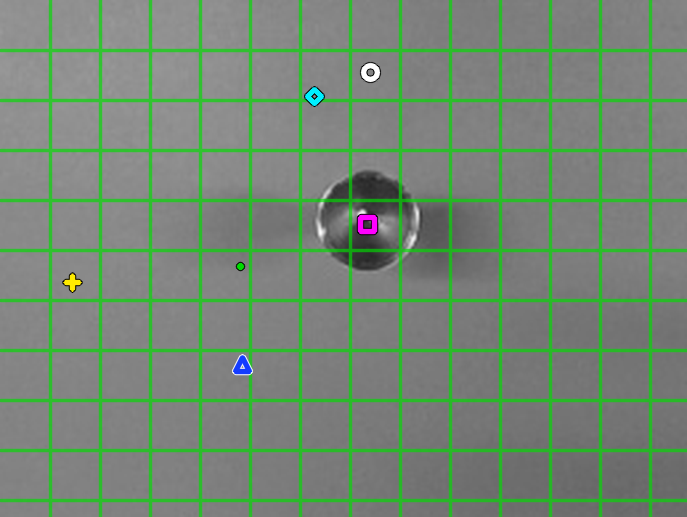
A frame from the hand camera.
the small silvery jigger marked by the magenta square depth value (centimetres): 58
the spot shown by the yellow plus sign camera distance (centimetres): 61
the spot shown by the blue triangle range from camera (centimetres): 61
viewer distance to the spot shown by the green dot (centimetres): 61
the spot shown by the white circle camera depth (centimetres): 60
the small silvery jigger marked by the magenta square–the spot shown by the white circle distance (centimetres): 9
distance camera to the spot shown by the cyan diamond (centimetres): 60
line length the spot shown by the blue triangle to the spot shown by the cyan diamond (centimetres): 16
